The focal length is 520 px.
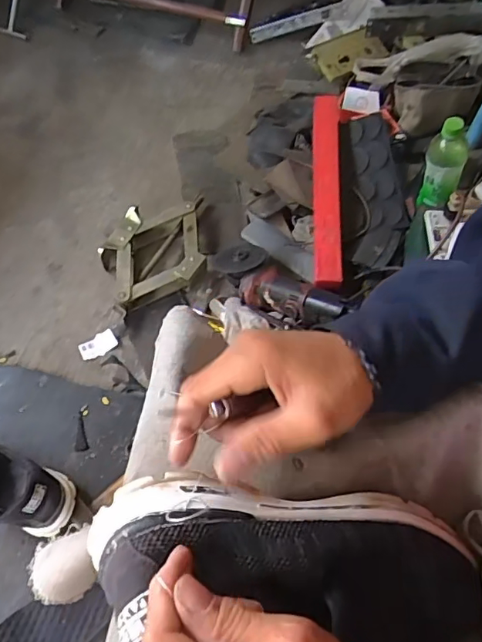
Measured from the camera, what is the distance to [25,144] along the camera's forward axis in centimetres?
107.6

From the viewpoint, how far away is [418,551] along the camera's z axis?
1.122 ft

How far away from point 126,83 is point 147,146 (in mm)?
189

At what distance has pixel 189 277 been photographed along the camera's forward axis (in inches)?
35.64

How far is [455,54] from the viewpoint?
876 mm

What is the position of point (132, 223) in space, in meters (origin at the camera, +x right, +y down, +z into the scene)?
(-0.192, -0.172, 0.916)

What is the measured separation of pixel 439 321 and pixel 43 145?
97.9 cm

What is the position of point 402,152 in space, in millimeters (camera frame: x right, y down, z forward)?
(286, -298, 923)

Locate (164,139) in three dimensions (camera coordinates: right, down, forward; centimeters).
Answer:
(-15.6, -37.2, 106.2)

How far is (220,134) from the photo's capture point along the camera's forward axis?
1.051m

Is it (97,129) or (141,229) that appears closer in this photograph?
(141,229)

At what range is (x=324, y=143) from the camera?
3.027 ft

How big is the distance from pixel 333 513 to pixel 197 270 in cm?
64.1

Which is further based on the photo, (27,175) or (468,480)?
(27,175)

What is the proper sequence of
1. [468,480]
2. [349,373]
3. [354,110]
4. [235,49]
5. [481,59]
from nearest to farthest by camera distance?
1. [349,373]
2. [468,480]
3. [481,59]
4. [354,110]
5. [235,49]

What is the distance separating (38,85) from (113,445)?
2.597 ft

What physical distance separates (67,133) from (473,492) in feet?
3.359

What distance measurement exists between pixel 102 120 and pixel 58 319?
461 mm

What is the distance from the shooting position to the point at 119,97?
43.74 inches

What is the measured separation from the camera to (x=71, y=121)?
1102 mm

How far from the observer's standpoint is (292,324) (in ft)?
2.771

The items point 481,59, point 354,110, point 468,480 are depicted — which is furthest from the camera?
point 354,110

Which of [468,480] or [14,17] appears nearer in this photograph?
[468,480]
